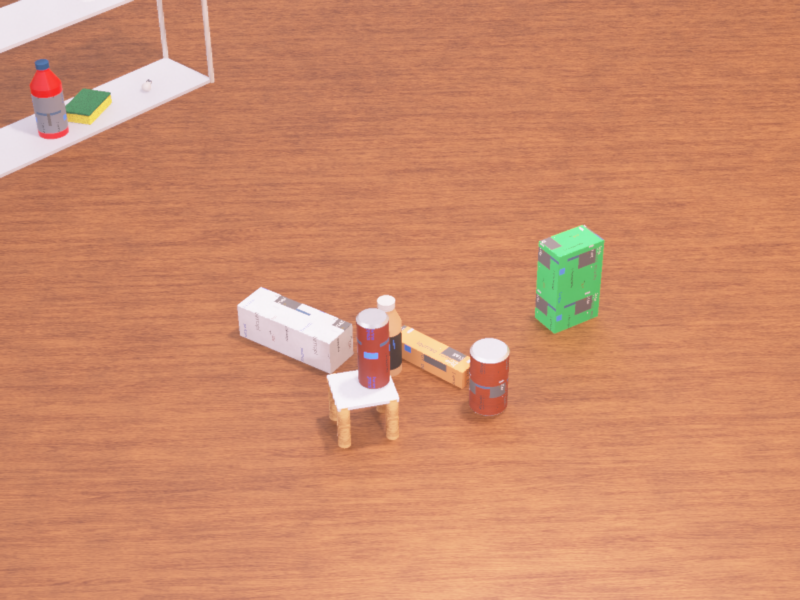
Need depth of the box at pixel column 568, row 278 from the camera. I need it in m. Use a full sentence.

The distance between the lens and the box at pixel column 568, row 278 is 2.56 metres.

How long would a straight line from the spot at column 408, row 81 to the box at pixel column 568, row 278 be? I need it in m. Use a full sentence.

The actual distance between the spot at column 408, row 81 and the box at pixel column 568, row 278 is close to 1.04 metres.

Say how far the can at pixel column 488, row 377 is from the spot at column 433, row 372. I need it in m. Reply in plain English.

Straight-line distance, the can at pixel column 488, row 377 to the spot at column 433, row 372: 0.17 metres.

How far is the spot at column 753, row 171 located from the spot at column 59, row 564? I need it in m. Use a full sentence.

Going straight from the spot at column 753, row 171 to the spot at column 59, row 564 covers 1.71 metres.

quick q: the spot at column 433, row 372 under 1 metre from the cam?

No

depth of the spot at column 408, row 81
I need it in m. Use a full sentence.

From the lens, the spot at column 408, row 81 is about 3.44 metres away.

